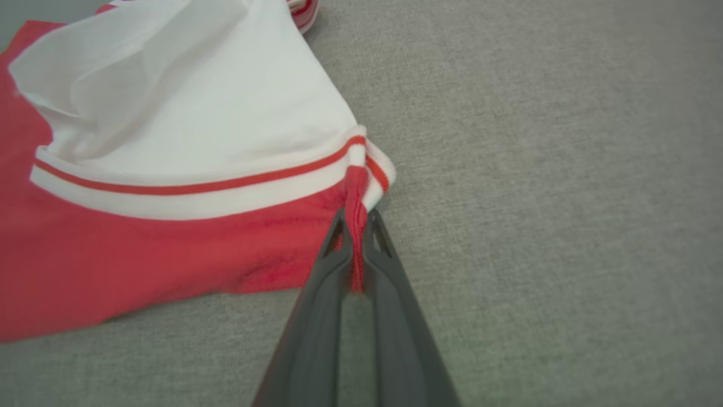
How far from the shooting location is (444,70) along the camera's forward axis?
141 millimetres

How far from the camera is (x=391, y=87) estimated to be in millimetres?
138

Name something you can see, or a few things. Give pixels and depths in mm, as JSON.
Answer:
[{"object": "white sleeve cuff", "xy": [226, 193], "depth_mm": 110}]

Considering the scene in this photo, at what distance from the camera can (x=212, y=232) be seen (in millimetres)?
105

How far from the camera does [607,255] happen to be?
0.099 m

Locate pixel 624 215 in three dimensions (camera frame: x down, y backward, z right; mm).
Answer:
(6, -104, 102)

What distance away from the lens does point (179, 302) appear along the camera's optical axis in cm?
10.5

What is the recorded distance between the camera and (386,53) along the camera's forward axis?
15.0 cm

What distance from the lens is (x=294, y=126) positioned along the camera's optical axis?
11.9cm

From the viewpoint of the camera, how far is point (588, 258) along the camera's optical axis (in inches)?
3.89

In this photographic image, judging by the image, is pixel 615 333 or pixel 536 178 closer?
pixel 615 333

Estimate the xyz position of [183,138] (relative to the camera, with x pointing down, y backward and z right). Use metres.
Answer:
(-0.027, -0.123, -0.080)

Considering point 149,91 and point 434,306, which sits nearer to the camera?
point 434,306

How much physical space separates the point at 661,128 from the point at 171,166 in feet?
0.713

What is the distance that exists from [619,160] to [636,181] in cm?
1.1

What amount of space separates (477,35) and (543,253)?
0.397ft

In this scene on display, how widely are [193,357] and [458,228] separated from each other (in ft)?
0.357
